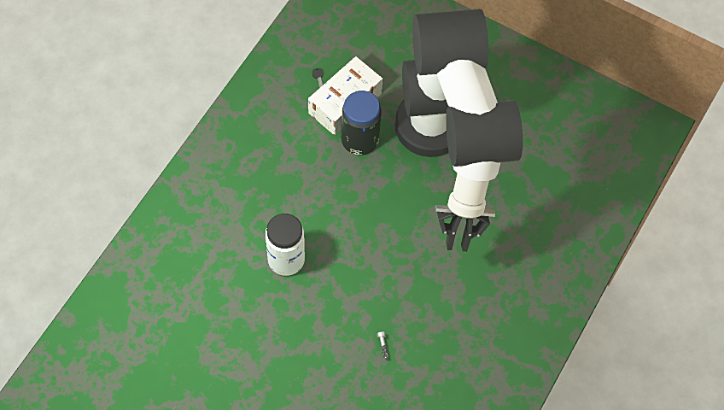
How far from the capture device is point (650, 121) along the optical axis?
2432 mm

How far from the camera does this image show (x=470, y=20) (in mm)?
2028

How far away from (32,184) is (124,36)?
1.655 feet

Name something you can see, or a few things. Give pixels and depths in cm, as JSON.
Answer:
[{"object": "box", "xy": [339, 90], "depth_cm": 237.3}]

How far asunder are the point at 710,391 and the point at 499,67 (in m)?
1.130

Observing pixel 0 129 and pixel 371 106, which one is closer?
pixel 371 106

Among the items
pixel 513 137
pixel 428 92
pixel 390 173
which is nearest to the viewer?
pixel 513 137

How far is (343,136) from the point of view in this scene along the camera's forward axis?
234.8 cm

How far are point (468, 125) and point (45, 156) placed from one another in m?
1.641

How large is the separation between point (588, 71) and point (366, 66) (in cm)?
44.6

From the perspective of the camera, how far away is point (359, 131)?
2.290 m

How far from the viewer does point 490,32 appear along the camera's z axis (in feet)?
8.233

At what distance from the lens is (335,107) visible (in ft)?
7.737

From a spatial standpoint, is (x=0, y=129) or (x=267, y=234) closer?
(x=267, y=234)

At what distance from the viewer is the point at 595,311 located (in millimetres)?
3182

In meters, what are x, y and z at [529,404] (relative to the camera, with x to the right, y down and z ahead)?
(0.292, 0.347, 2.182)

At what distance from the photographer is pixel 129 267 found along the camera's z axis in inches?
89.35

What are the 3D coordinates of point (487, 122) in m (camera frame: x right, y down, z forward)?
(0.204, -0.134, 2.034)
